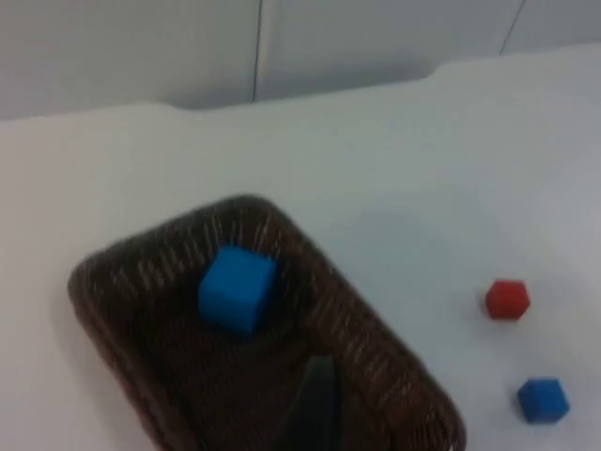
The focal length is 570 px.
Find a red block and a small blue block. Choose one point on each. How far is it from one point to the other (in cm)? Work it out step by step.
Red block: at (507, 299), depth ≈ 54.7 cm
Small blue block: at (543, 399), depth ≈ 48.1 cm
Difference in the image plane ≈ 7.6 cm
Depth difference = 54.7 − 48.1 = 6.6 cm
Distance = √(difference in the image plane² + depth difference²) = √(7.6² + 6.6²) = 10.1 cm
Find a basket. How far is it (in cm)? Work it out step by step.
Pixel: (377, 329)
Opposite edges: (147, 432), (363, 300)
Span in the image = √((363 − 147)² + (432 − 300)²) = 253 px
Actual span ≈ 19.1 cm
Distance from the camera = focal length × actual span / span in the image = 570 × 19.1 / 253 = 43.0 cm
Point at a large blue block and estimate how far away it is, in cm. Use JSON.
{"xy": [236, 288], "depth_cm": 46.6}
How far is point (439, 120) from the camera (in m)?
0.763
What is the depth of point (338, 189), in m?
0.654
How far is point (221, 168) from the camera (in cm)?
65.0
